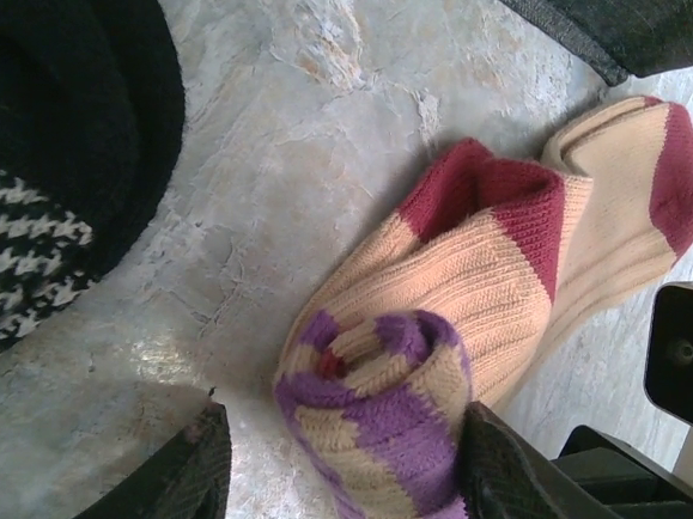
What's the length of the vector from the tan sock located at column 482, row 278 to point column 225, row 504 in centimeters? roughly 8 cm
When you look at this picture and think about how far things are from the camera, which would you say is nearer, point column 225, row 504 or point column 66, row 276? point column 66, row 276
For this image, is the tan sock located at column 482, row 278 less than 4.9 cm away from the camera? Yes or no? no
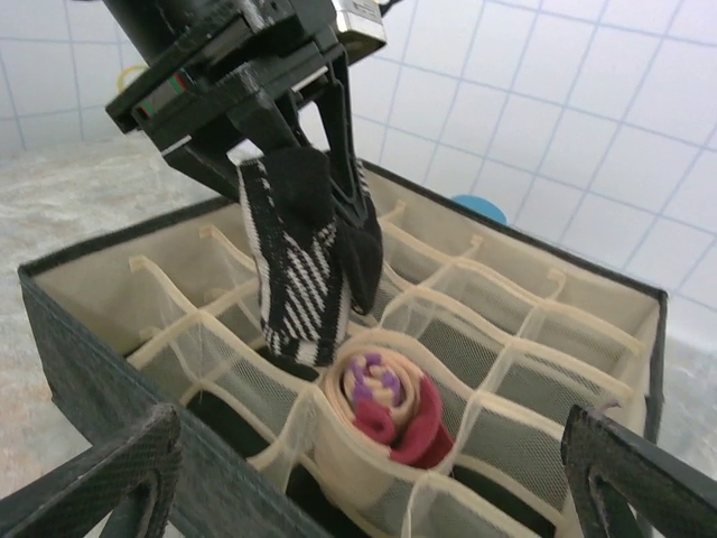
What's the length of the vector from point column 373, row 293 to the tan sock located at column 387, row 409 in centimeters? roughly 6 cm
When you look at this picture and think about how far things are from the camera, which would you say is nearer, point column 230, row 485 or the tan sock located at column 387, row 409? point column 230, row 485
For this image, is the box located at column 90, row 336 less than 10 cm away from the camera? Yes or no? no
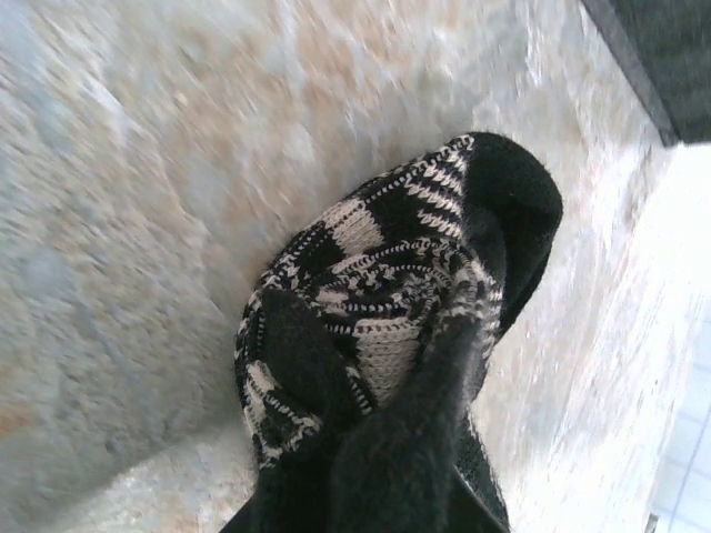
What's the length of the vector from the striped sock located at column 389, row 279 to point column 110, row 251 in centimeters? roughly 5 cm
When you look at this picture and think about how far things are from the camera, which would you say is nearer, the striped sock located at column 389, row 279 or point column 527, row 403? the striped sock located at column 389, row 279
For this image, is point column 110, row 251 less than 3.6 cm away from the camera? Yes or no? no
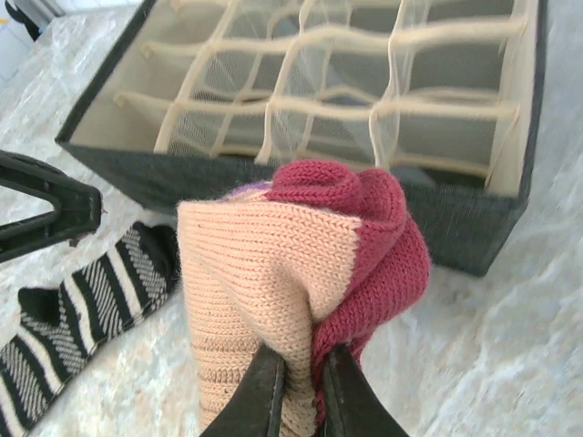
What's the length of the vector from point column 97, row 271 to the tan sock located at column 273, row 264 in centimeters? roughly 31 cm
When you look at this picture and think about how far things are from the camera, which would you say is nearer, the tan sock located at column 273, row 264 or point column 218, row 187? the tan sock located at column 273, row 264
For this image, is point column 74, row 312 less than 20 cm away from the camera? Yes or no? no
